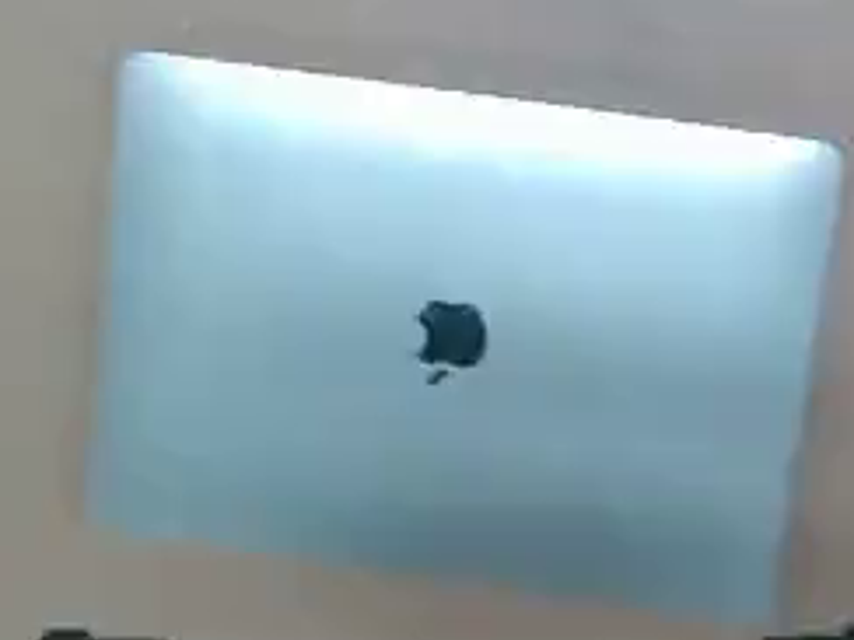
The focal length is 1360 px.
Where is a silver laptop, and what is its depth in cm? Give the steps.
Position in the image: (456, 337)
Edge pixels: (101, 285), (808, 385)
Size in pixels = sqrt((808 - 101)^2 + (385 - 285)^2) = 714 px
True size: about 30.7 cm
Depth = focal length * true size / size in pixels = 1360 * 30.7 / 714 = 58.5 cm
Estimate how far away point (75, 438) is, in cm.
60.3
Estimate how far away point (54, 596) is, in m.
0.61
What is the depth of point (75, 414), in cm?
60.1
